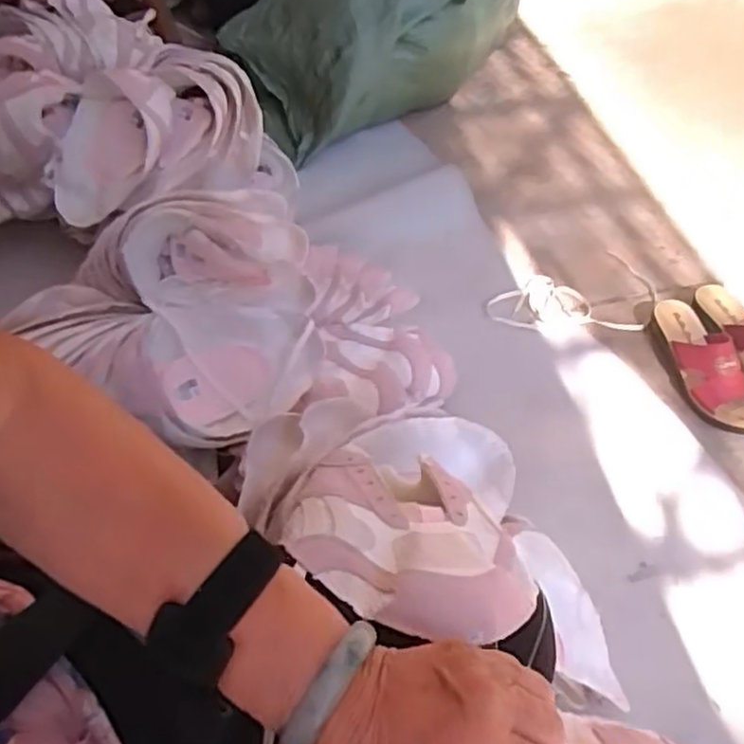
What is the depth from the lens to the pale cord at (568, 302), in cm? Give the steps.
Opposite edges: (489, 300), (656, 307)
Real size across the line of sight ≈ 25.9 cm
Size in pixels = √((656 - 489)² + (307 - 300)²) = 167 px
Focal length ≈ 690 px
Distance from the camera = focal length · real size / size in pixels = 690 · 25.9 / 167 = 107.0 cm
